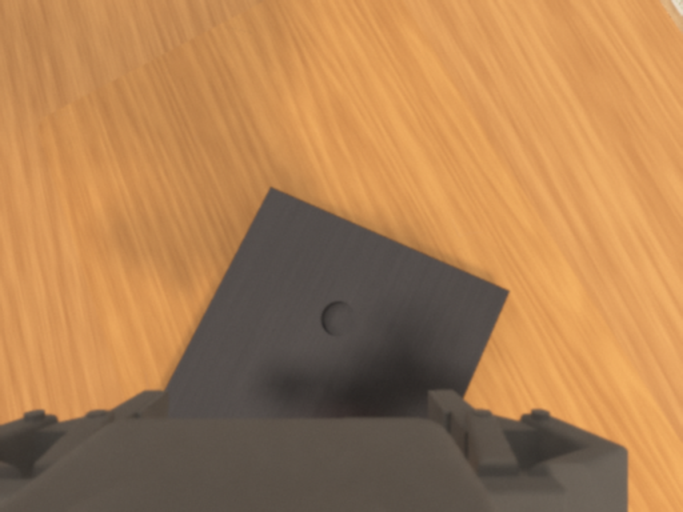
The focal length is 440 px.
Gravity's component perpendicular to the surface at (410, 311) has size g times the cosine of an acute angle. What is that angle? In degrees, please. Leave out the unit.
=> 0
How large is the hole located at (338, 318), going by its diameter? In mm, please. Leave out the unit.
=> 16
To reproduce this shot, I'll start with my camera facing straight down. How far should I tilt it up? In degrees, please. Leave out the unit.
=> 14
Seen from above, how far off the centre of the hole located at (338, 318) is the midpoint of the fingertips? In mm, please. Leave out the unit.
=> 34
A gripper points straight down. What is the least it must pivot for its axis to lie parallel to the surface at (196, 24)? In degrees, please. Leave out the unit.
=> 90
